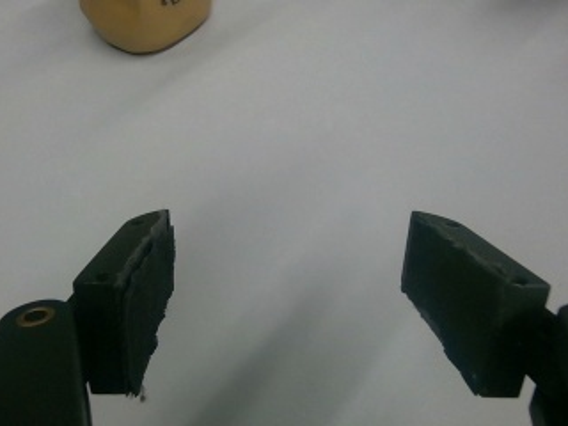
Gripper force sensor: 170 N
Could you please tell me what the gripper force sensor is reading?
170 N
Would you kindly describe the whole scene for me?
Two dark gripper fingers reach in from the lower left and lower right, held apart over a plain whitish surface. At the top left, part of a yellowish-tan object with dark markings is visible, and soft shadows fall across the surface.
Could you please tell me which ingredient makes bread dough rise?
Yeast
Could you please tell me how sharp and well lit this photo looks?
The photo is a little soft and grainy, with fairly dim, even lighting.
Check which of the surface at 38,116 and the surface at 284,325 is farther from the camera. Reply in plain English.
The surface at 38,116 is further.
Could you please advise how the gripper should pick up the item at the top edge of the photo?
Centre it between the fingers, then close gently.
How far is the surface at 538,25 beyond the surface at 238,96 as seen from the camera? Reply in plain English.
6.3 centimeters.
